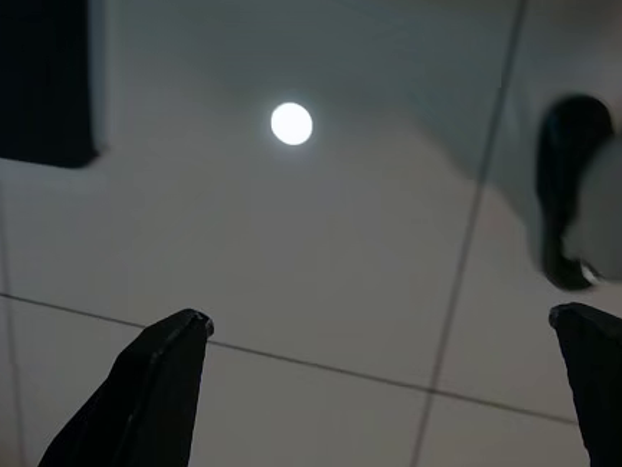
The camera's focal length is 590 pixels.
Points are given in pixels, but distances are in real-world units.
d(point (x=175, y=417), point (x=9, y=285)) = 779 mm
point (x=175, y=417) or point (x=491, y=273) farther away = point (x=491, y=273)
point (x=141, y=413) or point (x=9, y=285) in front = point (x=141, y=413)
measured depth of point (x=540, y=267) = 606 mm
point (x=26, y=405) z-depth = 835 mm
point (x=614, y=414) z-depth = 87 mm
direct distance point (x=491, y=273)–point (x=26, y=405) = 672 mm
